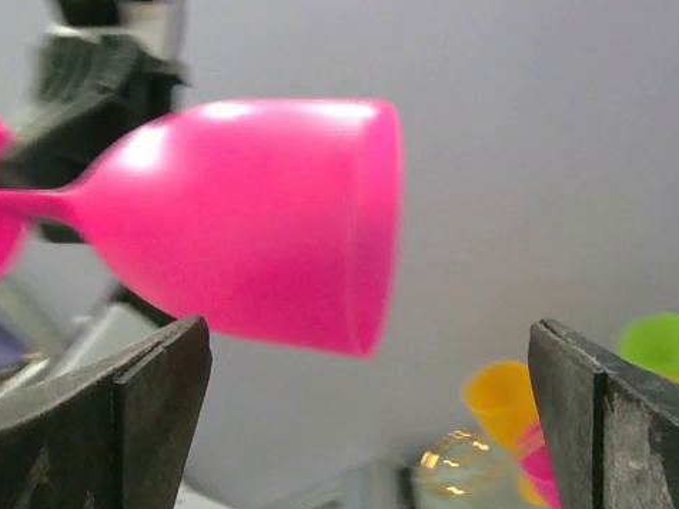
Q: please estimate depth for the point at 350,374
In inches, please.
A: 32.6 inches
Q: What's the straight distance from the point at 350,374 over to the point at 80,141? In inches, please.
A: 24.1 inches
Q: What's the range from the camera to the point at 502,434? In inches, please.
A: 24.5 inches
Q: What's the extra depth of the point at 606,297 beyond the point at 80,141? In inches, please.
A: 19.3 inches
